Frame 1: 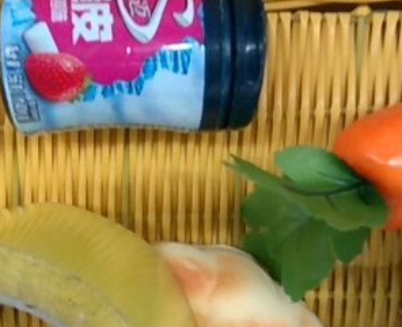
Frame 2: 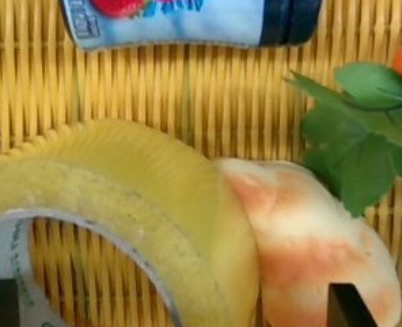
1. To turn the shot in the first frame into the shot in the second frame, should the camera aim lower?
yes
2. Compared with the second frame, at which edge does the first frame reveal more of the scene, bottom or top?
top
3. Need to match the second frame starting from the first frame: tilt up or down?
down
